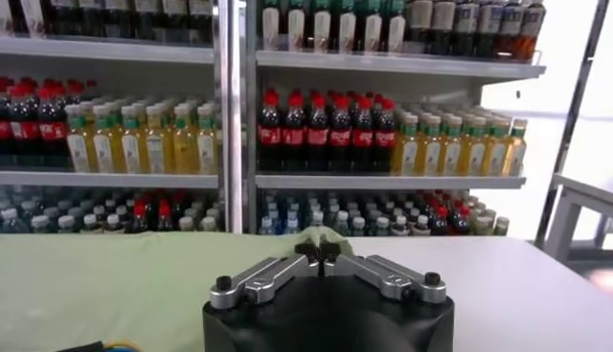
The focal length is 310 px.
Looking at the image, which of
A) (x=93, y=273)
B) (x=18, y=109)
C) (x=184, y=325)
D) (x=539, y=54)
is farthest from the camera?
(x=539, y=54)

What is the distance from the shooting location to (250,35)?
32.79 inches

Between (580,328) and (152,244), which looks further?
(152,244)

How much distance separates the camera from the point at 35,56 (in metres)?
1.108

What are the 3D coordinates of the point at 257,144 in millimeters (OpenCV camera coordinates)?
(-162, -99, 962)

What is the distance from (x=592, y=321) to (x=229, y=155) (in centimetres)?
73.5

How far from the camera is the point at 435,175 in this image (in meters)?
1.017

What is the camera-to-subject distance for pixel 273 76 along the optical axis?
119.4cm

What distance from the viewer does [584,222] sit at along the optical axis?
193.5 cm

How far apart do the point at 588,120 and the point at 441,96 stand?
39.65 inches

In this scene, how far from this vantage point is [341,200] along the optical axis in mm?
1191

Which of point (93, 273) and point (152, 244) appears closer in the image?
point (93, 273)

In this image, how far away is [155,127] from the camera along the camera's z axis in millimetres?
919

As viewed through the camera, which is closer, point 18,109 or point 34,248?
point 34,248

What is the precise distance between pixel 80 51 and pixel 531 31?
4.298 ft

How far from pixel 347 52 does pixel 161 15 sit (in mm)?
539

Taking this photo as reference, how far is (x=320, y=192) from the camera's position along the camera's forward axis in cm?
120.9

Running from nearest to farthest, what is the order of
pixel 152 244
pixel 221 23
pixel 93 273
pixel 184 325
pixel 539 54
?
pixel 184 325, pixel 93 273, pixel 152 244, pixel 221 23, pixel 539 54

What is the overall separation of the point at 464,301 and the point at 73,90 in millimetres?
1179

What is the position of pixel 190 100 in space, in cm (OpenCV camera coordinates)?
(-39.6, -25.3, 103.4)

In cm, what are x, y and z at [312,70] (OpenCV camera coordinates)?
(1.0, -41.1, 120.2)

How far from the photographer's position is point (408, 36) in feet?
3.108

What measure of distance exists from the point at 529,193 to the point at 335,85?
1.212 meters
